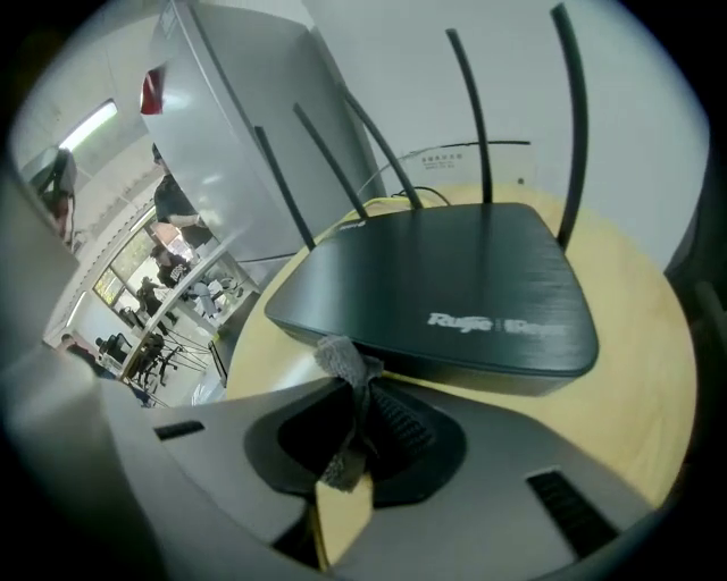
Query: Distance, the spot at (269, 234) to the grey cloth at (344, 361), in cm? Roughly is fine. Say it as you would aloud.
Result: forty-five centimetres
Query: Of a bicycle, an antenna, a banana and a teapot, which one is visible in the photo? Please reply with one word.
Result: Antenna
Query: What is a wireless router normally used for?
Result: It is normally used to provide a wireless network connection to other devices.
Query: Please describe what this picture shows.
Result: A wide-angle view from a gripper shows a dark device with several upright antennas on a pale yellow surface, with people in a bright room in the background.
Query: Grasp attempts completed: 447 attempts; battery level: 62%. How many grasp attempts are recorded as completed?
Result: A total of 447 grasp attempts are recorded as completed.
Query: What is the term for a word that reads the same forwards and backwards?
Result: Such a word is called a palindrome.
